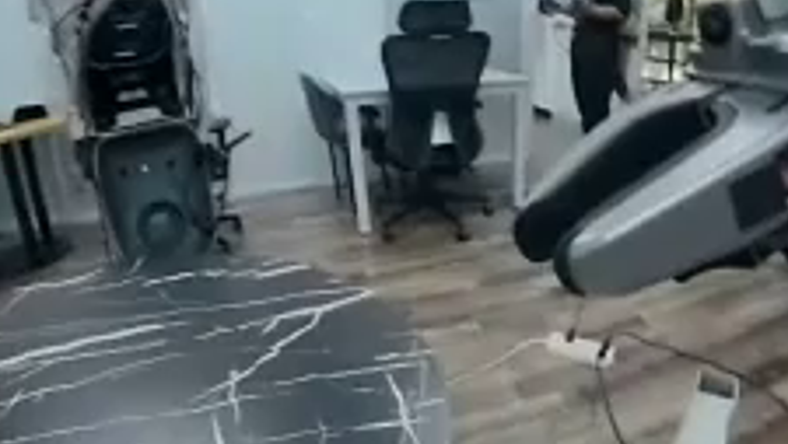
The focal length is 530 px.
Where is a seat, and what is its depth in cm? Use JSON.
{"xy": [429, 71], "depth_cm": 228.7}
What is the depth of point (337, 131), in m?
2.69
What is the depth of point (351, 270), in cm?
228.2
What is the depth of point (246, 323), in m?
0.63
